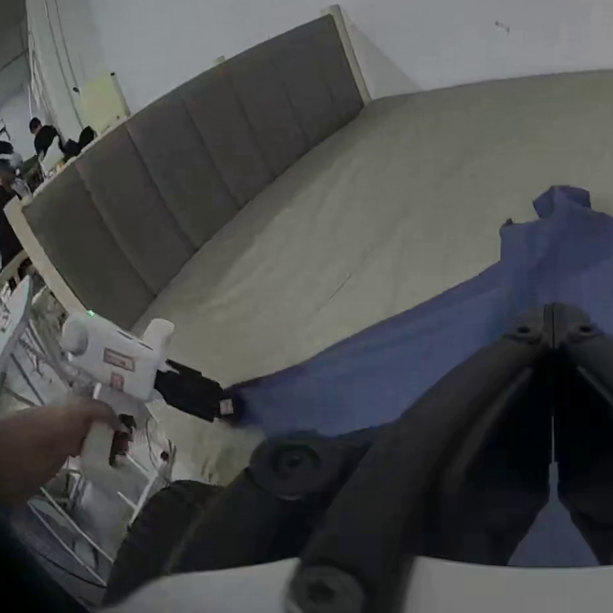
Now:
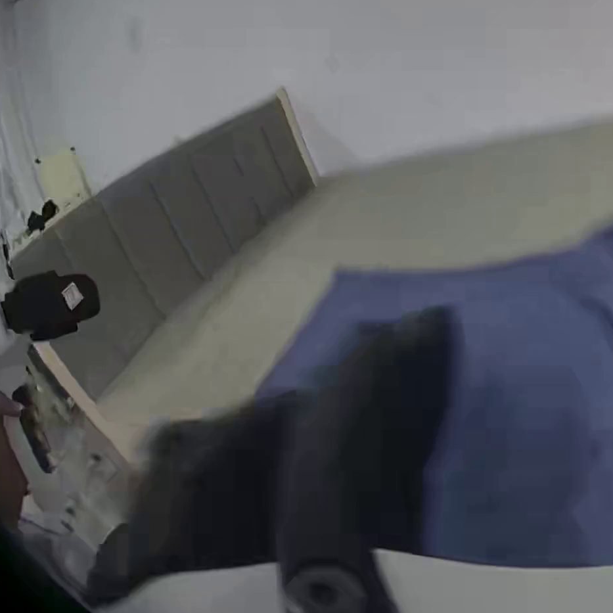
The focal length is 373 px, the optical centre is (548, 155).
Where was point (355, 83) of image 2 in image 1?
[418, 3]
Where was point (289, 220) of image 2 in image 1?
[337, 147]
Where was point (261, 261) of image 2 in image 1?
[304, 191]
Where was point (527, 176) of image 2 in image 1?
[610, 122]
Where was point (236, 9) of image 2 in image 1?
out of view
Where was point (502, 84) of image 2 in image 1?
[583, 17]
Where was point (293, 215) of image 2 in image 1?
[341, 141]
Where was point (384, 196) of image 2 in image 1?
[445, 128]
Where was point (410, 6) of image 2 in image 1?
out of view
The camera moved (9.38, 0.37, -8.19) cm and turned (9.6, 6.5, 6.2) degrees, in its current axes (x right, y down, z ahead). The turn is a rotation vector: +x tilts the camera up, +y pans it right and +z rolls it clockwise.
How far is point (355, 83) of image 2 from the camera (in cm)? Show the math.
In image 1: (418, 3)
Lens distortion: too large to triangulate
Estimated depth ≈ 115.3 cm
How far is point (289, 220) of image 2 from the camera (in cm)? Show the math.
In image 1: (337, 147)
Lens distortion: too large to triangulate
Estimated depth ≈ 99.4 cm
